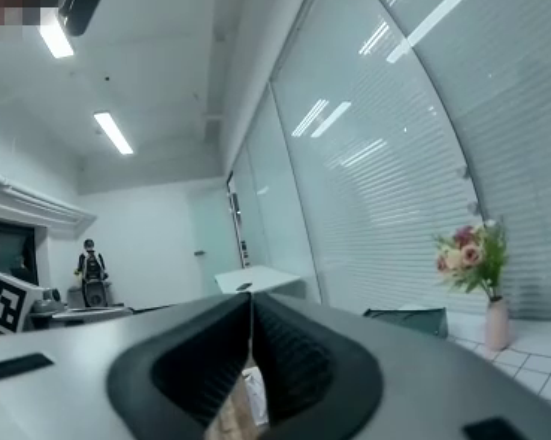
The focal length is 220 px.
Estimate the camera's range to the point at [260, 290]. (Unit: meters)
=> Around 1.7 m
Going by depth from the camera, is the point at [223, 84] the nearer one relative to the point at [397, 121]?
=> No
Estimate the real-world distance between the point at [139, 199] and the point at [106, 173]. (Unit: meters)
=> Around 1.0 m
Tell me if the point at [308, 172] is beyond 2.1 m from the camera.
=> No
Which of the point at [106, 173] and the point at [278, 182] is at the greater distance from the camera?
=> The point at [106, 173]
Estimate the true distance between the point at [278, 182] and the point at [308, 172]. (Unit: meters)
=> Around 0.5 m
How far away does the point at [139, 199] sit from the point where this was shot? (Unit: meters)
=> Around 4.2 m
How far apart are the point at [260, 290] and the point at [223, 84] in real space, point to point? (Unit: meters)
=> Around 3.0 m
